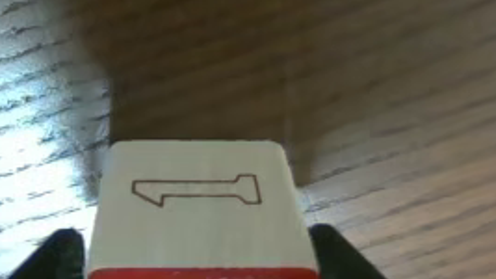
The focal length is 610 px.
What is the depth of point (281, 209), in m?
0.084
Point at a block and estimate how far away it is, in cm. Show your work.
Position in the image: (201, 257)
Opposite edges: (90, 265), (316, 265)
Span in pixels = 316 - 90 = 226 px
Physical span ≈ 2.8 cm
Depth = focal length × physical span / span in pixels = 610 × 2.8 / 226 = 7.6 cm
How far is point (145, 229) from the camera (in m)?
0.080
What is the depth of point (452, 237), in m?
0.109
